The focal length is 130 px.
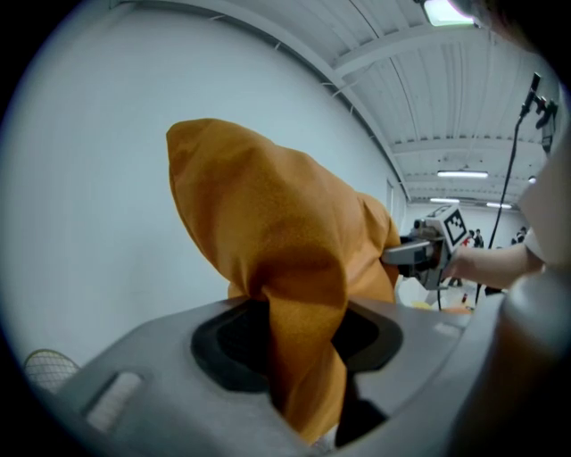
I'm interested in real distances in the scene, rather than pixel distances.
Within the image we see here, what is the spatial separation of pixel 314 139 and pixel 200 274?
1201 mm

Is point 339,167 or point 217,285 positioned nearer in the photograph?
point 217,285

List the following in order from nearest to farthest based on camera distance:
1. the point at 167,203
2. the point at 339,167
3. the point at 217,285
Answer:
the point at 167,203
the point at 217,285
the point at 339,167

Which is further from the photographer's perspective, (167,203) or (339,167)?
(339,167)

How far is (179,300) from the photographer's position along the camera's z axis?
53.8 cm

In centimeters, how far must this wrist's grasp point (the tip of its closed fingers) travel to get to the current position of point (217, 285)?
74.6

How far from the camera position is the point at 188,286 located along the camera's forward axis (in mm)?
569

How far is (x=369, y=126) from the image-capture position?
146.7cm

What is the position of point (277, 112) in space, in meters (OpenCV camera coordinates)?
(-0.090, -0.771, 0.727)

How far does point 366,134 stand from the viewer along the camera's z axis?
1.497m

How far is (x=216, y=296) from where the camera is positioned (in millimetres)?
665

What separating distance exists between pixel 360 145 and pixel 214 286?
201.8 cm

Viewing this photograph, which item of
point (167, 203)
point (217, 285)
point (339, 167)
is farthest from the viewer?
point (339, 167)

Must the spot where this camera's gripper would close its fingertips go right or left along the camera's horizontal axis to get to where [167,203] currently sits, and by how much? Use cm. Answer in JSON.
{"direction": "left", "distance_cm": 56.5}

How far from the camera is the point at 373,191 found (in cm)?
175.1

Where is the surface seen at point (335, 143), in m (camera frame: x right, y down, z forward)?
(0.425, -0.798, 1.107)

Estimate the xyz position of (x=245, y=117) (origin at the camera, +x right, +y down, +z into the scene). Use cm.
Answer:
(-25.8, -63.8, 62.4)

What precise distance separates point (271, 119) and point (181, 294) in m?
1.146

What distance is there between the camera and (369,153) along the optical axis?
1.586m

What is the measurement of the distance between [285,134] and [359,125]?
1.311 m

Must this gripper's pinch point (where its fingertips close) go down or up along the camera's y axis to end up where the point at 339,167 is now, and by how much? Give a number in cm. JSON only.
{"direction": "up", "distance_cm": 63.0}

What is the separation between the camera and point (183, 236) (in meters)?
0.541

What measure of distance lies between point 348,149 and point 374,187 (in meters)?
0.840

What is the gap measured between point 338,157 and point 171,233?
1381mm

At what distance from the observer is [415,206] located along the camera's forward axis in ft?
12.658
